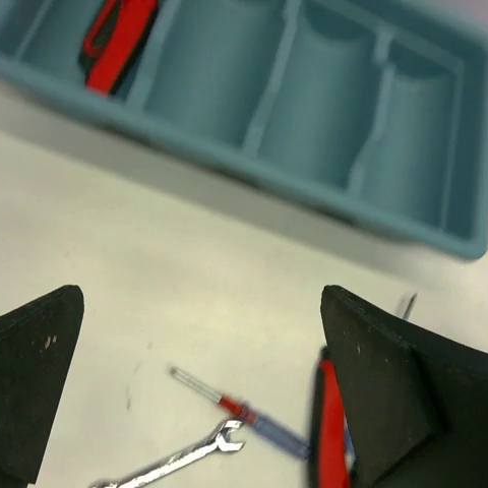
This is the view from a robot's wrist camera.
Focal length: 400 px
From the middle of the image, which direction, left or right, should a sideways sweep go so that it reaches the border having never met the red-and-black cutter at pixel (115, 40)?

Right

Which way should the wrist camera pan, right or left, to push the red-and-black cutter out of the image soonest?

Right

